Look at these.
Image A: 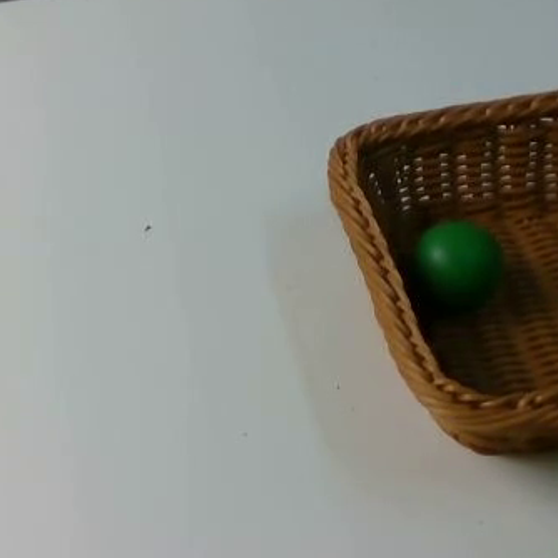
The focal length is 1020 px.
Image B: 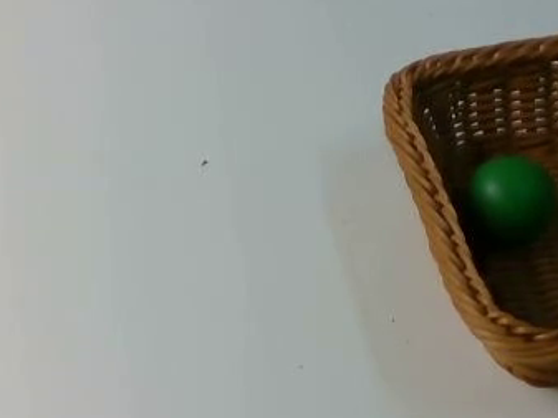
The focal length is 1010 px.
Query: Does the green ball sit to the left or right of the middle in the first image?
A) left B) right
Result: B
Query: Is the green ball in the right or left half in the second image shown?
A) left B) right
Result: B
